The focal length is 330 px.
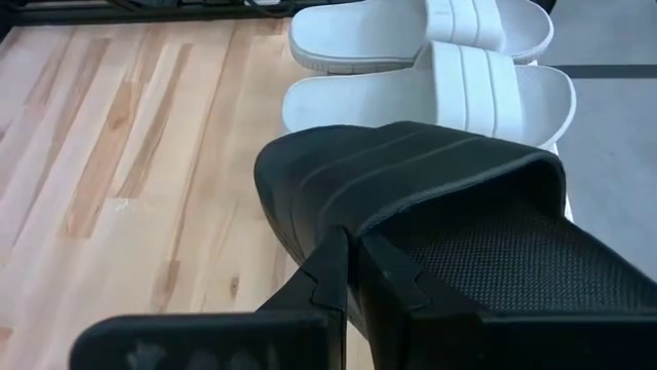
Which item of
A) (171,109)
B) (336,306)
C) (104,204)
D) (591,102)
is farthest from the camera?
(591,102)

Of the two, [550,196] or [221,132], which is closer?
[550,196]

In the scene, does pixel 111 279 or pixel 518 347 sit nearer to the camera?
pixel 518 347

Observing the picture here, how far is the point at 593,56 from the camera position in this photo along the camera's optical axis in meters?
1.463

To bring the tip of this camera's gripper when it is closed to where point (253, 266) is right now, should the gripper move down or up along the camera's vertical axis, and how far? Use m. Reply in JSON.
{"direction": "down", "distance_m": 0.064}

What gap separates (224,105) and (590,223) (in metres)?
1.325

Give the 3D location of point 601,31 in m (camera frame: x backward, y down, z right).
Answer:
(-1.516, -0.691, 1.258)

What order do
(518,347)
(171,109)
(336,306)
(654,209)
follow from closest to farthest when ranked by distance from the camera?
(518,347) < (336,306) < (171,109) < (654,209)

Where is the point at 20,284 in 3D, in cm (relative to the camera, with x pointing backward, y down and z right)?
(-34.4, 10.6, -31.9)

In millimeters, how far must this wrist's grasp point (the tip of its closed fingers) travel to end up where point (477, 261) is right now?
52

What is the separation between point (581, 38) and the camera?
1.512m

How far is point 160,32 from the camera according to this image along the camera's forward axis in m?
0.486

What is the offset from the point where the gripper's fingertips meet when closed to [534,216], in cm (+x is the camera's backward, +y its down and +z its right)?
(-3.4, -0.4, 7.9)

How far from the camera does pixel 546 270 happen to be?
0.124 m

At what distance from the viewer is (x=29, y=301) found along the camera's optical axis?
13.19 inches

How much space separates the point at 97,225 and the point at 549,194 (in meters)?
0.415

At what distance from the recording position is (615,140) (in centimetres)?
128.8

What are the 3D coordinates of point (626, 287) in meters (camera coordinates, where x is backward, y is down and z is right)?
(-0.115, 0.037, 0.105)

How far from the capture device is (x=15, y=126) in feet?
1.434

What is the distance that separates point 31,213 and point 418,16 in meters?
0.471

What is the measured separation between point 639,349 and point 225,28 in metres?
0.532

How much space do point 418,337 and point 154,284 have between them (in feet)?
1.124

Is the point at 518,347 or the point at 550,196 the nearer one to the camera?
the point at 518,347

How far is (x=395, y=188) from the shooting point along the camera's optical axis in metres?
0.118

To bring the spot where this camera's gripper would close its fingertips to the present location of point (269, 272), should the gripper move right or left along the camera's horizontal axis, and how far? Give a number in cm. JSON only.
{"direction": "left", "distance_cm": 6.6}

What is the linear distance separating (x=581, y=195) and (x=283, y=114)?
52.75 inches

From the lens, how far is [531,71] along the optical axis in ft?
0.968
